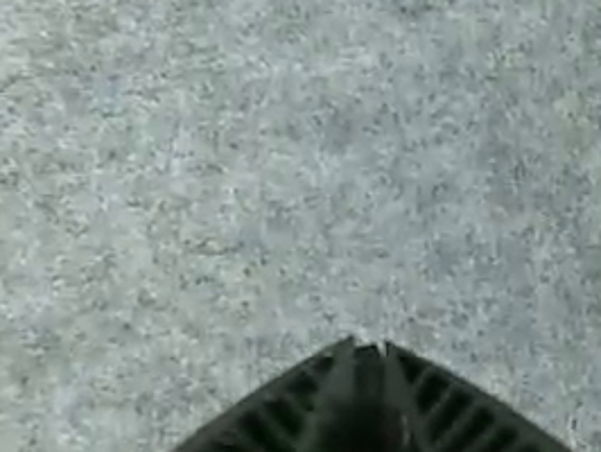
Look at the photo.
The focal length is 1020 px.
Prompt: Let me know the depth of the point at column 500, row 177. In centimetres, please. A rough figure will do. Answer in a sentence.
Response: The distance between the lens and the point at column 500, row 177 is 20 centimetres.

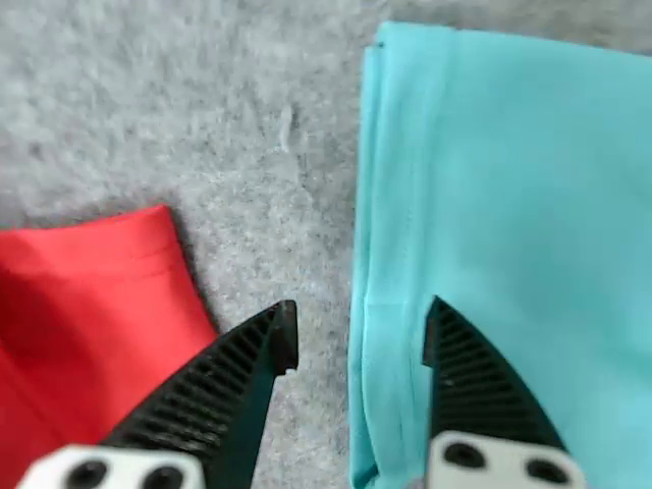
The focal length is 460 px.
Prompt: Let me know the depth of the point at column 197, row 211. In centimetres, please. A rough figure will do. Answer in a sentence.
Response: The distance between the lens and the point at column 197, row 211 is 14 centimetres.

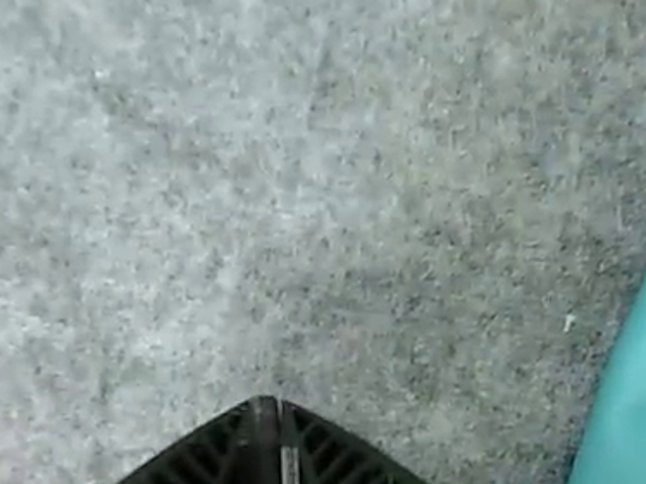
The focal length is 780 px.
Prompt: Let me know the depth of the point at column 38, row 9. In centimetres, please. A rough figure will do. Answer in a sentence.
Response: The distance between the lens and the point at column 38, row 9 is 14 centimetres.

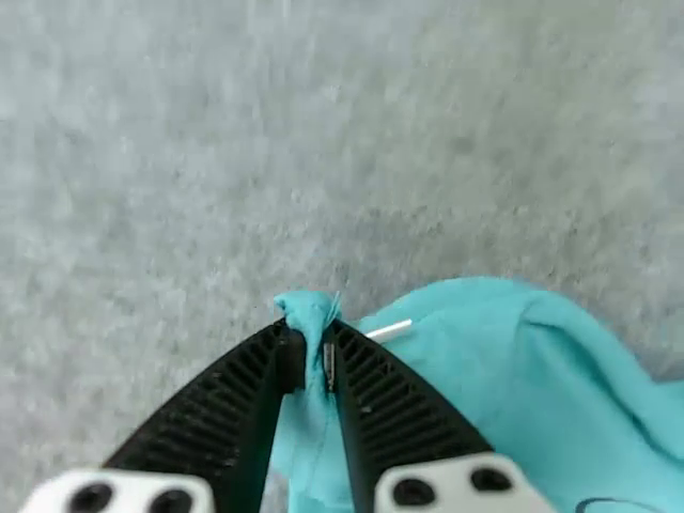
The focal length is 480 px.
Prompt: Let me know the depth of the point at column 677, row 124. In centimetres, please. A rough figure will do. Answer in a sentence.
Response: The distance between the lens and the point at column 677, row 124 is 15 centimetres.

